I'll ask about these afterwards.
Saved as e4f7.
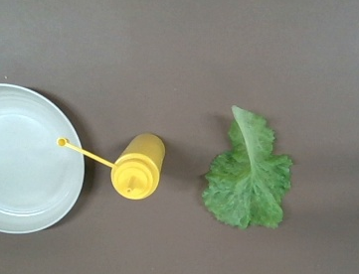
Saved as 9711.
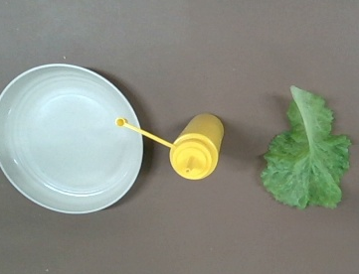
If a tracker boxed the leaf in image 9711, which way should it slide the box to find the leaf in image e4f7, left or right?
left

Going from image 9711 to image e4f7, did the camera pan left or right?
right

